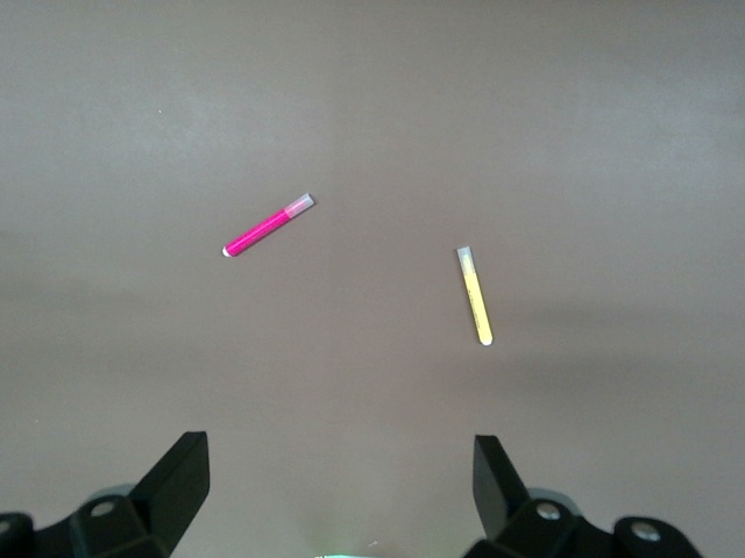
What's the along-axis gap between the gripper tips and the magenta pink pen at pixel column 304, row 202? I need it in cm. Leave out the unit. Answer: 42.5
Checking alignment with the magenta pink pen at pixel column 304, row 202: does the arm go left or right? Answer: left
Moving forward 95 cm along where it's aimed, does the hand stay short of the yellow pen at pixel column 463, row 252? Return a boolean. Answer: False
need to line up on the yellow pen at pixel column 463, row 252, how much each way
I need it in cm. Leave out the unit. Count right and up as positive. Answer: [12.9, 4.7]
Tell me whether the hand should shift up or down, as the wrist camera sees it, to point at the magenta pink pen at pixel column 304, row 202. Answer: up
